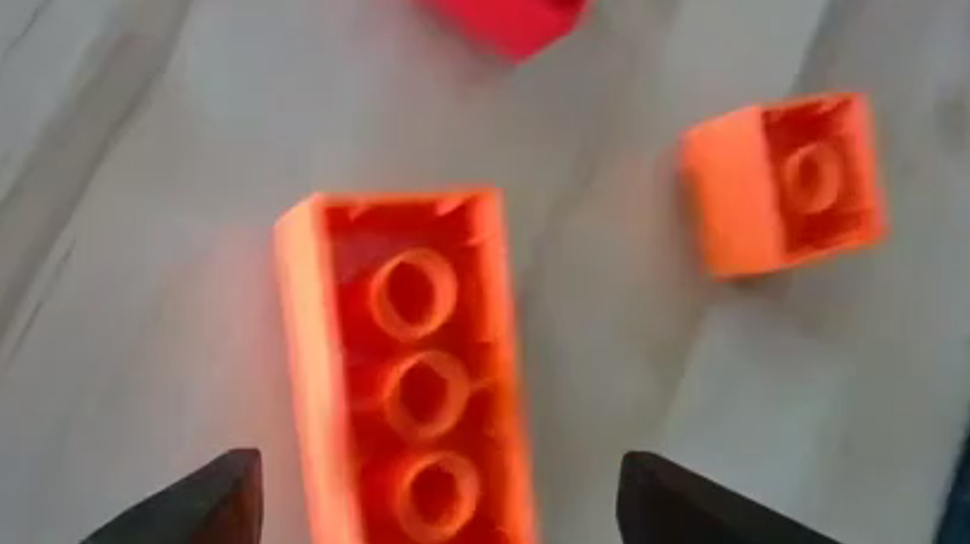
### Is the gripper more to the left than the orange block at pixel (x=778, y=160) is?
Yes

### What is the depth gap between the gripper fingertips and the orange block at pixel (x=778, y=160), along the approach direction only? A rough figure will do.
5 centimetres

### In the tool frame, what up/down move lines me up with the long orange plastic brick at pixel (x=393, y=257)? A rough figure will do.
3 centimetres up

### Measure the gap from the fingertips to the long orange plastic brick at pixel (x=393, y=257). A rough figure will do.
4 centimetres

